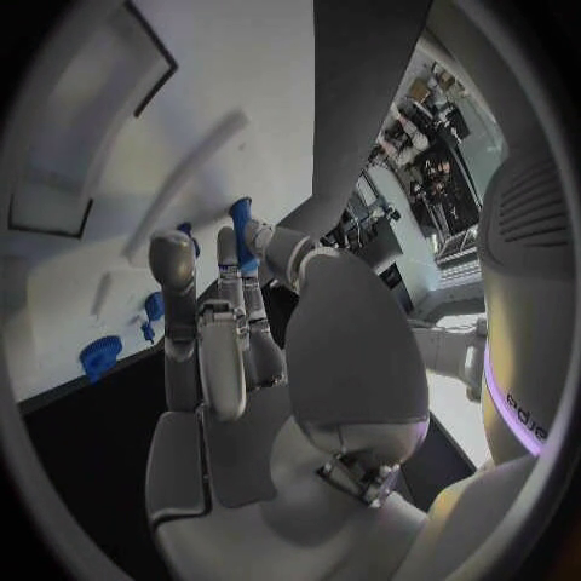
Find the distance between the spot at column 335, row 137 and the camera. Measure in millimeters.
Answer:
140 mm.
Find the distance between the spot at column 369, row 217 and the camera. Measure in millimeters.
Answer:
1296 mm.
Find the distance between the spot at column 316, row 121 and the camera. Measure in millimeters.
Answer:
108 mm.
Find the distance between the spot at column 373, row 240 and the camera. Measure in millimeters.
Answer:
1322 mm.
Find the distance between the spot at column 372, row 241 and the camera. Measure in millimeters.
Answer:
1327 mm.
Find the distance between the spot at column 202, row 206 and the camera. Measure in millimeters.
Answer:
102 mm.
